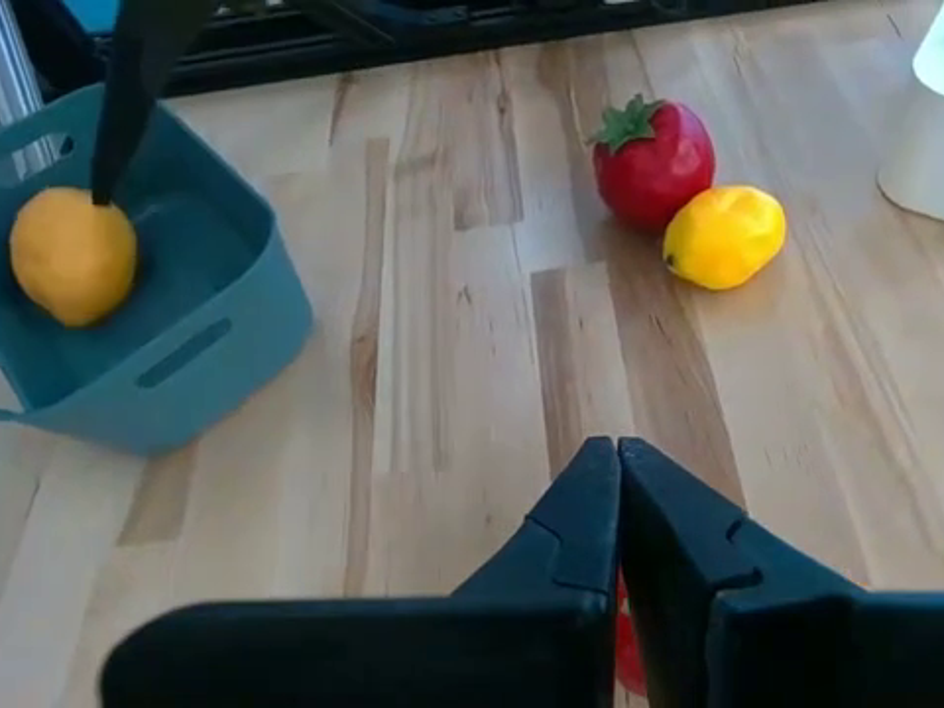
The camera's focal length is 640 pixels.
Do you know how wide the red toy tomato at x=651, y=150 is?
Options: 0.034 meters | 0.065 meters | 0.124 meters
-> 0.065 meters
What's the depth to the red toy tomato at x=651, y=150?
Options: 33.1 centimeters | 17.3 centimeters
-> 33.1 centimeters
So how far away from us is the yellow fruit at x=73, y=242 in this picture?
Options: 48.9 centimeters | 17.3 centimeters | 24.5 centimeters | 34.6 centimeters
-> 34.6 centimeters
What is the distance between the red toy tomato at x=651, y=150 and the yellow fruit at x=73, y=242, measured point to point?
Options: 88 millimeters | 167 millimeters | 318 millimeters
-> 318 millimeters
